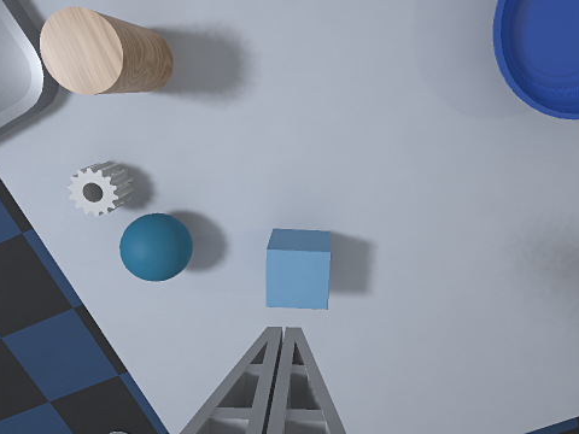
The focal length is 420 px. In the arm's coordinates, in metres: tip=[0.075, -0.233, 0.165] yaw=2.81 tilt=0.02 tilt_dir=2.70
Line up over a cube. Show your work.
Cube: pixel (298, 269)
Where the gripper would land: (304, 200)
Gap right in the image ≈ -0.002 m
Gap up in the image ≈ -0.030 m
Image right, in the arm's axes = (cos(yaw), sin(yaw)) = (cos(2.81), sin(2.81)) = (-0.946, 0.326)
Image up, in the arm's axes = (-sin(yaw), cos(yaw)) = (-0.326, -0.946)
Move = gap right · image right + gap up · image up = -0.002 · (-0.946, 0.326) + (-0.030) · (-0.326, -0.946) = (0.012, 0.028) m
Goal = tip + move = (0.075, -0.233) + (0.012, 0.028) = (0.087, -0.205) m
Distance to move = √(0.012² + 0.028²) = 0.030 m
Lined up already (within 0.02 m)? 0.030 ≥ 0.02, so no
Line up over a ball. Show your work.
Ball: pixel (156, 247)
Where the gripper would land: (304, 200)
Gap right in the image ≈ -0.079 m
Gap up in the image ≈ -0.018 m
Image right, in the arm's axes = (cos(yaw), sin(yaw)) = (cos(2.81), sin(2.81)) = (-0.946, 0.326)
Image up, in the arm's axes = (-sin(yaw), cos(yaw)) = (-0.326, -0.946)
Move = gap right · image right + gap up · image up = -0.079 · (-0.946, 0.326) + (-0.018) · (-0.326, -0.946) = (0.081, -0.009) m
Goal = tip + move = (0.075, -0.233) + (0.081, -0.009) = (0.156, -0.242) m
Distance to move = √(0.081² + (-0.009)²) = 0.081 m
Lined up already (within 0.02 m)? 0.081 ≥ 0.02, so no
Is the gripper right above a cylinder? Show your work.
Cylinder: pixel (103, 53)
Where the gripper would land: (304, 200)
Gap right in the image ≈ -0.082 m
Gap up in the image ≈ 0.079 m
Image right, in the arm's axes = (cos(yaw), sin(yaw)) = (cos(2.81), sin(2.81)) = (-0.946, 0.326)
Image up, in the arm's axes = (-sin(yaw), cos(yaw)) = (-0.326, -0.946)
Move = gap right · image right + gap up · image up = -0.082 · (-0.946, 0.326) + 0.079 · (-0.326, -0.946) = (0.052, -0.101) m
Goal = tip + move = (0.075, -0.233) + (0.052, -0.101) = (0.127, -0.334) m
Distance to move = √(0.052² + (-0.101)²) = 0.114 m
Lined up (within 0.02 m)? 0.114 ≥ 0.02, so no
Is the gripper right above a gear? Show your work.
Gear: pixel (110, 183)
Where the gripper would land: (304, 200)
Gap right in the image ≈ -0.107 m
Gap up in the image ≈ 0.014 m
Image right, in the arm's axes = (cos(yaw), sin(yaw)) = (cos(2.81), sin(2.81)) = (-0.946, 0.326)
Image up, in the arm's axes = (-sin(yaw), cos(yaw)) = (-0.326, -0.946)
Move = gap right · image right + gap up · image up = -0.107 · (-0.946, 0.326) + 0.014 · (-0.326, -0.946) = (0.097, -0.048) m
Goal = tip + move = (0.075, -0.233) + (0.097, -0.048) = (0.172, -0.281) m
Distance to move = √(0.097² + (-0.048)²) = 0.108 m
Lined up (within 0.02 m)? 0.108 ≥ 0.02, so no
